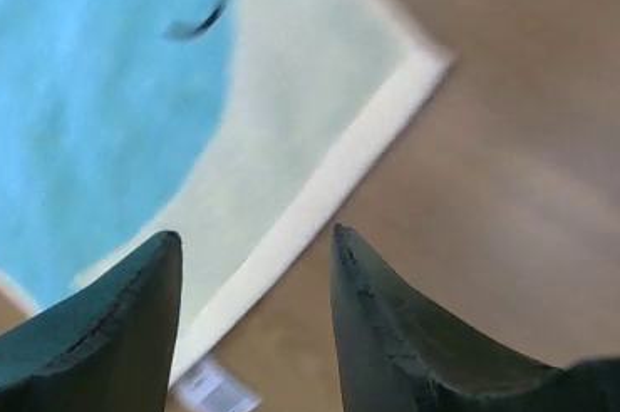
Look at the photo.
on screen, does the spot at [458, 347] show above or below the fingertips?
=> below
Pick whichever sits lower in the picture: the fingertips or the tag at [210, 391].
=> the tag at [210, 391]
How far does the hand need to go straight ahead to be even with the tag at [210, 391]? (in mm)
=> 36
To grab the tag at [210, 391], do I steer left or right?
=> left
